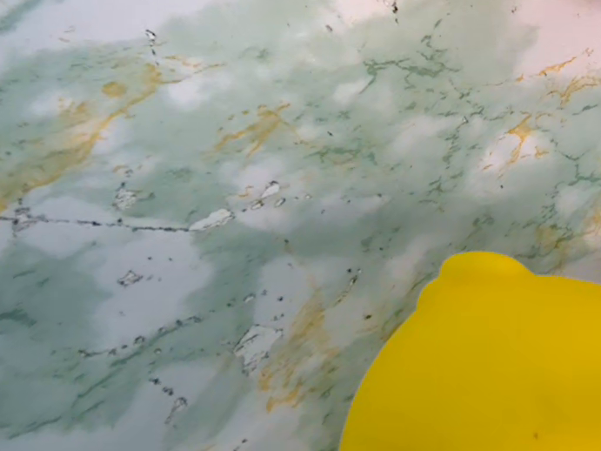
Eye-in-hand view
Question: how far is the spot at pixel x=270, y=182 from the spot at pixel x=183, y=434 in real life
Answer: 6.8 centimeters.

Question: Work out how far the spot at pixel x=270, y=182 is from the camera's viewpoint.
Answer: 19.2 centimeters.

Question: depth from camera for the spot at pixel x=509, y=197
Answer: 19.8 centimeters.

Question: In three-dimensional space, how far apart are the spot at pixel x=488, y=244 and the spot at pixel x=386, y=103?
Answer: 5.7 centimeters.

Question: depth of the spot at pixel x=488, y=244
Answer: 19.6 centimeters.

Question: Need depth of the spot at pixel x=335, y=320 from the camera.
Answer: 19.0 centimeters.

